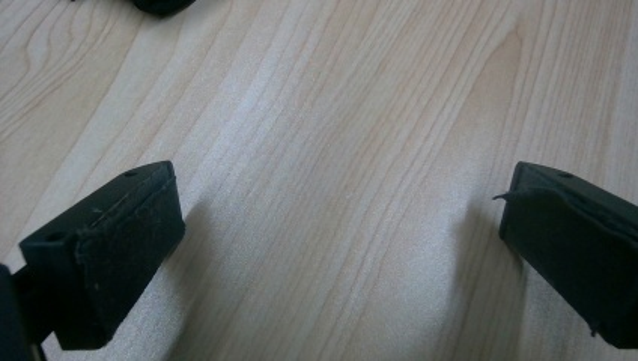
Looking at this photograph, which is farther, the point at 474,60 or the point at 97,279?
the point at 474,60

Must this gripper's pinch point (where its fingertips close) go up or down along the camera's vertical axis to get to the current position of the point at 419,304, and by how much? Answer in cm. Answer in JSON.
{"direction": "down", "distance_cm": 3.2}

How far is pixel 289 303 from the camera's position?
0.089 metres

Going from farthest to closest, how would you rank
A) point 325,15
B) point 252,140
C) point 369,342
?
point 325,15, point 252,140, point 369,342

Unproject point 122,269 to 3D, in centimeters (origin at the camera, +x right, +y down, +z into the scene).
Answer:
(-3.8, 1.7, 6.3)

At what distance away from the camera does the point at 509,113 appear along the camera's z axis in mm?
113

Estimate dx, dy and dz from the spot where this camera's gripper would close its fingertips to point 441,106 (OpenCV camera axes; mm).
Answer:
(33, -28, 2)

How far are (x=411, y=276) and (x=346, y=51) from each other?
83 mm

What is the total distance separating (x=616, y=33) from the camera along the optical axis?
128 mm

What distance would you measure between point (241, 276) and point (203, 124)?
5.2cm

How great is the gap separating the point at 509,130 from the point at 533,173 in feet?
0.134

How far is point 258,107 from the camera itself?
113 millimetres

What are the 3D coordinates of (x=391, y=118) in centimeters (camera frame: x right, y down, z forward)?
(2.5, -2.1, 11.2)

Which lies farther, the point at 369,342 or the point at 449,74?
the point at 449,74

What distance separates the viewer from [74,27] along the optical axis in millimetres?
126

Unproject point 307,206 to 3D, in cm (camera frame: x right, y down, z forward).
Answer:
(-0.4, 0.8, 9.9)

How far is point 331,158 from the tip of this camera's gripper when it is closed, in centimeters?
1.2

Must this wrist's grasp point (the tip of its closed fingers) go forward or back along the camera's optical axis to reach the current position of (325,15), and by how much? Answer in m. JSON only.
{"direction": "forward", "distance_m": 0.018}

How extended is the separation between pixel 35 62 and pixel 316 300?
0.435 ft

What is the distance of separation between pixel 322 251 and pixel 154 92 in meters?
0.081

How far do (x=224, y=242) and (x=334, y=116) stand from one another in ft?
0.178

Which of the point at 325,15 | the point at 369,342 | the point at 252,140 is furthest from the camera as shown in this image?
the point at 325,15

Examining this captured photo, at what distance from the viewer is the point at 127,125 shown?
0.359 feet

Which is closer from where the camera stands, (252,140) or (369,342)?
(369,342)

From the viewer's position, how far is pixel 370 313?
0.088 metres

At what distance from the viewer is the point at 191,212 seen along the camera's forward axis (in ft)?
0.322

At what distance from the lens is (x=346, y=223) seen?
0.098m
